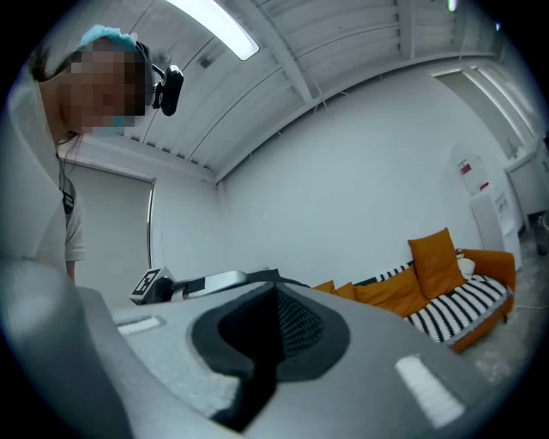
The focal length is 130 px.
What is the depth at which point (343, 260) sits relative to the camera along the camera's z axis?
1206mm

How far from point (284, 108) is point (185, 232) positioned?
7.560 feet

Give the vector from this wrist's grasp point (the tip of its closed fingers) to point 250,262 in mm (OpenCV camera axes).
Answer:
(-340, 614, 1737)

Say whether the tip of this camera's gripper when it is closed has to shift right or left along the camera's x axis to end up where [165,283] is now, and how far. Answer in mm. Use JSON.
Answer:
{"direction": "left", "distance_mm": 151}

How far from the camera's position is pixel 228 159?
211.4 cm

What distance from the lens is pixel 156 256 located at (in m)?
1.15

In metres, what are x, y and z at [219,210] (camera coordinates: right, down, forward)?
(-1.011, -0.138, 2.262)

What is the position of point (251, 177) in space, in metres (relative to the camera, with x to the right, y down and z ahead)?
(-0.370, -0.661, 2.055)

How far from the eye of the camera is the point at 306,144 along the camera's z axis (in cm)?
159.5

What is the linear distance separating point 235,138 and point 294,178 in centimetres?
120.7

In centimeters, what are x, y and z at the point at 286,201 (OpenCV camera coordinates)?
(16.4, -22.0, 165.4)

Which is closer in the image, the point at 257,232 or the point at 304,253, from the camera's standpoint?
the point at 304,253

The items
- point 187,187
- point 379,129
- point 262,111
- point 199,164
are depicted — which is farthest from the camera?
point 199,164

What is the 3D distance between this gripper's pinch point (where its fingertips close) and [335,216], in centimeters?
137.9

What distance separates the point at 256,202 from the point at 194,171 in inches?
49.33

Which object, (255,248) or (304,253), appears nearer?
(304,253)

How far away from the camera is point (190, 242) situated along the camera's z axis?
1594mm

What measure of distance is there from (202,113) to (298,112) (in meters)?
1.33

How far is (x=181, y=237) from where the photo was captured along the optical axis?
4.967ft

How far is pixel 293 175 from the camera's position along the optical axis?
1.65m

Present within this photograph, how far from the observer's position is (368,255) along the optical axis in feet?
3.55

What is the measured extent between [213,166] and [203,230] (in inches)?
48.64

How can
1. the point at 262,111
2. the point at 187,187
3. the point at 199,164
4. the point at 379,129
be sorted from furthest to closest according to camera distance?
the point at 199,164, the point at 187,187, the point at 262,111, the point at 379,129

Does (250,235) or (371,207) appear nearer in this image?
(371,207)

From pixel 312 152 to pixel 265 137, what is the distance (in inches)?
30.93

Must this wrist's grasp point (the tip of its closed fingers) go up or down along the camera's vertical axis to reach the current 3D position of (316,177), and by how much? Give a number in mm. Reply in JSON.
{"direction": "up", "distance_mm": 548}

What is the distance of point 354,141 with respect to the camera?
125.7 centimetres
